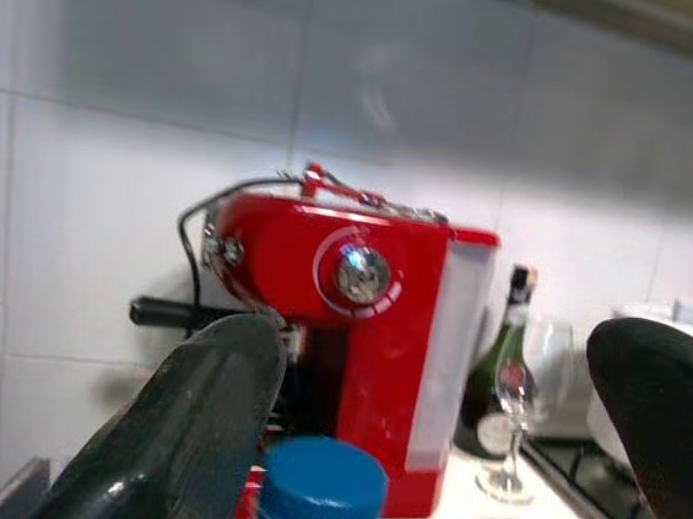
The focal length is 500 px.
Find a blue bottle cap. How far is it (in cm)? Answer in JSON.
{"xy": [317, 480], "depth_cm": 12.0}
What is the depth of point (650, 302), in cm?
78.9
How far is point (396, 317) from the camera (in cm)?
42.6
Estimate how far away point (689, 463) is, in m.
0.068
